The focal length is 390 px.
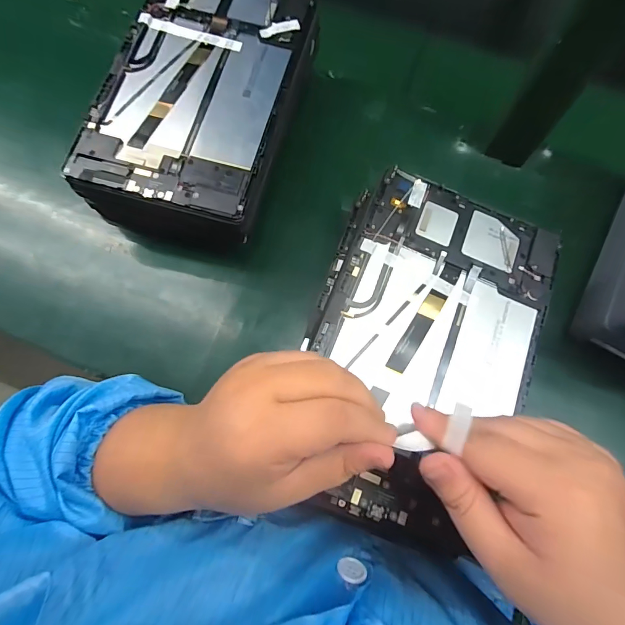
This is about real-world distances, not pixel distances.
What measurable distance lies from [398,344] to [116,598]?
20.3 centimetres

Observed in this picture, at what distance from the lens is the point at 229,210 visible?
294 millimetres

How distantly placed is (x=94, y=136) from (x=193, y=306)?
0.156 m

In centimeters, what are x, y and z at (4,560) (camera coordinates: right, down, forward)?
(-14.1, 11.3, 17.7)

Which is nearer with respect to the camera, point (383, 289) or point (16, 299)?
point (383, 289)

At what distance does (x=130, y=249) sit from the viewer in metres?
0.370

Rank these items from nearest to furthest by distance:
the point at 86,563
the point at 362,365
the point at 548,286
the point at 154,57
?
the point at 86,563, the point at 362,365, the point at 548,286, the point at 154,57

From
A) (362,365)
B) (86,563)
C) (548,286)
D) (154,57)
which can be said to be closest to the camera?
(86,563)

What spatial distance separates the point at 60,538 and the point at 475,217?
1.090 feet

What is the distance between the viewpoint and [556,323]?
0.349 meters

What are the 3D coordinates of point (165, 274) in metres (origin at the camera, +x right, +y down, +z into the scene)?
(-0.138, -0.036, 0.363)

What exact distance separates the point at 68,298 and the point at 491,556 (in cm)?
37.9

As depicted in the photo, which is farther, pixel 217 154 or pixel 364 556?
pixel 217 154

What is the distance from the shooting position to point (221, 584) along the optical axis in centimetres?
19.7

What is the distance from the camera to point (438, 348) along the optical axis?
26.8 cm

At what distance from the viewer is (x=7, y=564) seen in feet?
0.579

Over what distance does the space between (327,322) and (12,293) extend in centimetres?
30.1

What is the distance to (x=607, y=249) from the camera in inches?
14.10

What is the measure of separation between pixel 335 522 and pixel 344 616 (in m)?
0.084

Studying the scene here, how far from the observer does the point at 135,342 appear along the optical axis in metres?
0.345

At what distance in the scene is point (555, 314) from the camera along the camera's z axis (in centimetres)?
35.1

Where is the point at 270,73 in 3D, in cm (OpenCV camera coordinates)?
(-3.6, -20.6, 33.4)

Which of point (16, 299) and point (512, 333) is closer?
point (512, 333)
